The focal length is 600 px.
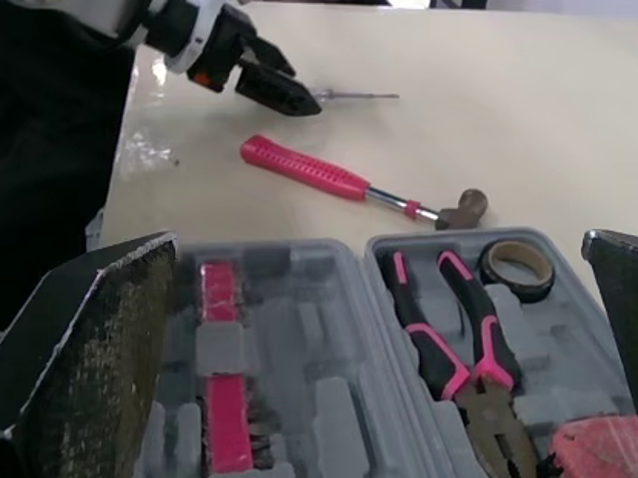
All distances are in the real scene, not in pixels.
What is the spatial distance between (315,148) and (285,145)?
0.024 metres

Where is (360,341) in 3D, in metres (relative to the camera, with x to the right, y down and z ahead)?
(0.020, 0.050, 0.294)

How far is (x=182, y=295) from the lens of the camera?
315 mm

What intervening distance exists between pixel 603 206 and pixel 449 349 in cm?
19.8

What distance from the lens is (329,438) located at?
9.97 inches

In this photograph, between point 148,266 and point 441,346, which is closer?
point 148,266

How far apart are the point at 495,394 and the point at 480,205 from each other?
0.148m

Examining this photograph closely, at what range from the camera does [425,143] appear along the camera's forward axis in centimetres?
46.9

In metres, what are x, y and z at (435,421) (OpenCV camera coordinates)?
(0.051, 0.079, 0.263)

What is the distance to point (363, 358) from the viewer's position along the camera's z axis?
28.7 centimetres

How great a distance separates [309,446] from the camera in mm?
253

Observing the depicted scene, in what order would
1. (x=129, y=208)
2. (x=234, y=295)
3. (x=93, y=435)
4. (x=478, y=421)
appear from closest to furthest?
1. (x=93, y=435)
2. (x=478, y=421)
3. (x=234, y=295)
4. (x=129, y=208)

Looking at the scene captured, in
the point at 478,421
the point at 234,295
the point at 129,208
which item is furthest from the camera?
the point at 129,208

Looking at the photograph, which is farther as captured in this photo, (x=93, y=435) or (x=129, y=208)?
(x=129, y=208)

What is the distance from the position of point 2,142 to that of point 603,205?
33.84 inches

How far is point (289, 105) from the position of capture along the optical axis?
48.4 centimetres

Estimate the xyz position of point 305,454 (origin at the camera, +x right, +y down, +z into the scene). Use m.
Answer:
(-0.006, 0.089, 0.251)

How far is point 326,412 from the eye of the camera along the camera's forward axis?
262 mm

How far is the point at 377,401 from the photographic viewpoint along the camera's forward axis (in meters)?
0.266

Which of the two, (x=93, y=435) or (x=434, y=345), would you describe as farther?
(x=434, y=345)

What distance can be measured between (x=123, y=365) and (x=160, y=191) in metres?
0.344

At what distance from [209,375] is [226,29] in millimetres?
281

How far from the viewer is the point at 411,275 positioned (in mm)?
335
